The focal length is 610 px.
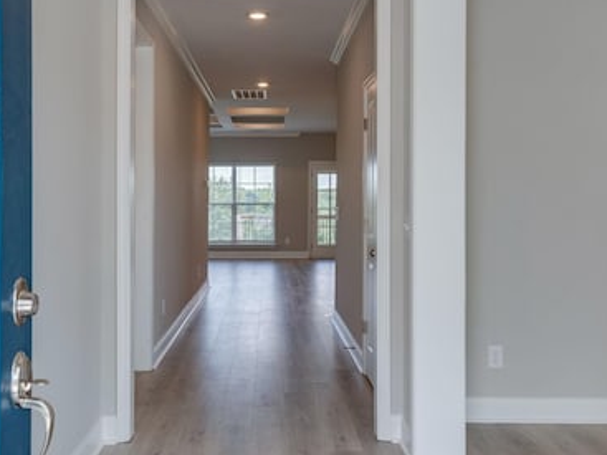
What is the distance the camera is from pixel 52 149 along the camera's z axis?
7.43ft

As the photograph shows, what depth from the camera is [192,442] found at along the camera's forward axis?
3.04 meters

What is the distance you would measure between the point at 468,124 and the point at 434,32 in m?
0.69

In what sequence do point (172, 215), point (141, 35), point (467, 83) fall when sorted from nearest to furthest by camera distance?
1. point (467, 83)
2. point (141, 35)
3. point (172, 215)

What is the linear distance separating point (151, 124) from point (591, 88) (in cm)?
282

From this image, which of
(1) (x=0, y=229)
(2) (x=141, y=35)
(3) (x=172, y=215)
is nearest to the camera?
(1) (x=0, y=229)

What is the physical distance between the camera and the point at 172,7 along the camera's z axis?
426 centimetres

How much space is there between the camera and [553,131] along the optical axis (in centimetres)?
332

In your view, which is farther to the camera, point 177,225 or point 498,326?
point 177,225

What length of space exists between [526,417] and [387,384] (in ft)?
2.78

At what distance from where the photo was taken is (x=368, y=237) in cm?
421

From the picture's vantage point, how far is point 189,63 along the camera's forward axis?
5.86 metres

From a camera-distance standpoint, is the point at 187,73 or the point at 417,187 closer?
the point at 417,187

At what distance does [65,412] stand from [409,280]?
1.60 m

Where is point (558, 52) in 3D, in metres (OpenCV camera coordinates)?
(1.35, -0.93, 3.31)

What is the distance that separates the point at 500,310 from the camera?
3.34 metres

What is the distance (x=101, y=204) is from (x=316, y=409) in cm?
168

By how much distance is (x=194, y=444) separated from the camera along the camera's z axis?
302cm

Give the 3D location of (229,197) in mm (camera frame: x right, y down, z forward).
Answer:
(-1581, -636, 12895)

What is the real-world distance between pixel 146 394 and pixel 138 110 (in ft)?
6.42

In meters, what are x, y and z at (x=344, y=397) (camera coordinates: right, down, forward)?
(0.25, 1.03, 3.78)

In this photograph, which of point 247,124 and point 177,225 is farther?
point 247,124

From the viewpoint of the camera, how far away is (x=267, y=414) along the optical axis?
346cm
